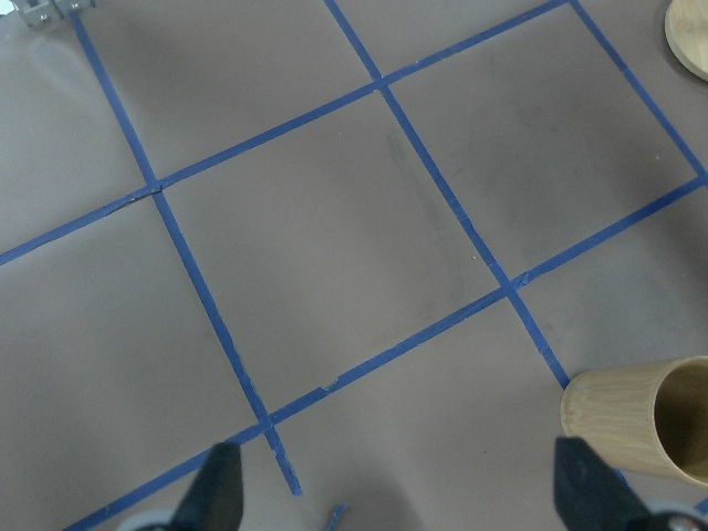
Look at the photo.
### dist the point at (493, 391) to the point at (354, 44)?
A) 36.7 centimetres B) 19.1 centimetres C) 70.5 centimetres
A

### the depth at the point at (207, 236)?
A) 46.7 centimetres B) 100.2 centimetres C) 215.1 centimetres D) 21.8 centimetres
A

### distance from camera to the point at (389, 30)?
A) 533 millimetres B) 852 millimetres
A

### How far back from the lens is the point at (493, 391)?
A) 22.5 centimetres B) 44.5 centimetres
B

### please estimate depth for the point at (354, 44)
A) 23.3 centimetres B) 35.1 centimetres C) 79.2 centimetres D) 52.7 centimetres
D

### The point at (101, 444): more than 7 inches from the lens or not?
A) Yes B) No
A

